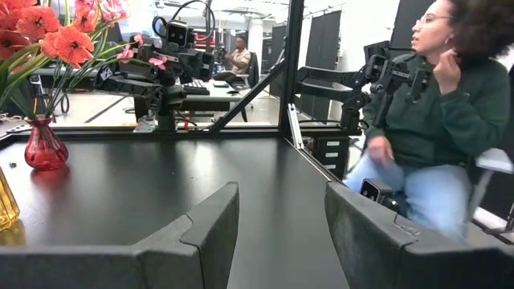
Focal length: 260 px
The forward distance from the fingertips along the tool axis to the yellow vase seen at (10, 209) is 197 millimeters.
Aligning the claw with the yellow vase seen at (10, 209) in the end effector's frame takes 343 millimeters to the left and 141 millimeters down.
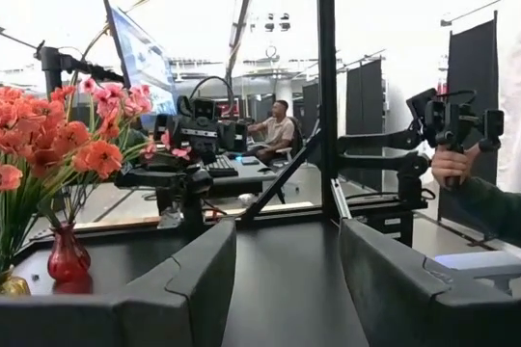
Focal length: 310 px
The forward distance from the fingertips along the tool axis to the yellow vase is 211 millimeters.
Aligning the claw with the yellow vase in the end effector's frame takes 326 millimeters to the left and 196 millimeters down.
